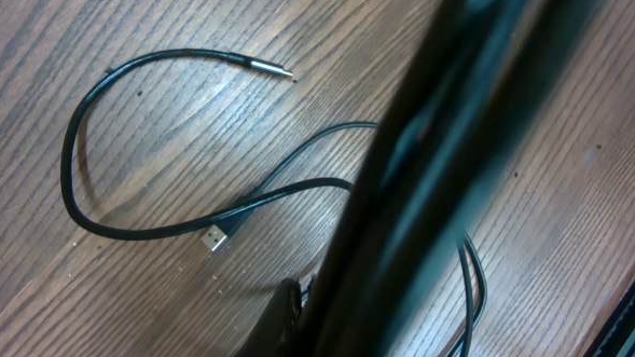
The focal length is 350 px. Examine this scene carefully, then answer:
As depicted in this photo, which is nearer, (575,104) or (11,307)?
(11,307)

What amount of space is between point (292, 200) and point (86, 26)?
0.168 metres

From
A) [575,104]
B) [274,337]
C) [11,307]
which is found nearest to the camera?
[274,337]

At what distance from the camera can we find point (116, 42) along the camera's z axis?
0.697ft

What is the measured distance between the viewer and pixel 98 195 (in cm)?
21.4

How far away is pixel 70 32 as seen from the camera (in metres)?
0.207

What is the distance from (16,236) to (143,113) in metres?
0.105

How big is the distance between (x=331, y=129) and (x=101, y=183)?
152 millimetres

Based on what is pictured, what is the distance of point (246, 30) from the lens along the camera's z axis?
9.03 inches

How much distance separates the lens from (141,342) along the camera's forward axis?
0.223m

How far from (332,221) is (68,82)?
0.189 m

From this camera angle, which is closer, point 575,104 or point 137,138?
point 137,138

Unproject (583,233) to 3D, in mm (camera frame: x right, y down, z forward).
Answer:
(221, 46, 295)

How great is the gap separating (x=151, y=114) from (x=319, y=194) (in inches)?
4.78

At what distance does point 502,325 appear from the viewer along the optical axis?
0.924 ft

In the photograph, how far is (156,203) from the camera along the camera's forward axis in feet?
0.726

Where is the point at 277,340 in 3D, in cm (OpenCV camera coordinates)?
(-0.7, 2.9, 6.2)

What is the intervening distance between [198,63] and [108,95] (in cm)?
5.9

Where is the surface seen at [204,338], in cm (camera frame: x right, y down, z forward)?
(-7.5, 10.6, 23.1)

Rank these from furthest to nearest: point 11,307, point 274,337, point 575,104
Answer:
point 575,104, point 11,307, point 274,337

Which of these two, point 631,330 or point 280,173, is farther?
point 631,330

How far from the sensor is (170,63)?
8.65 inches

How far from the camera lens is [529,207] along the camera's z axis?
28.2 cm
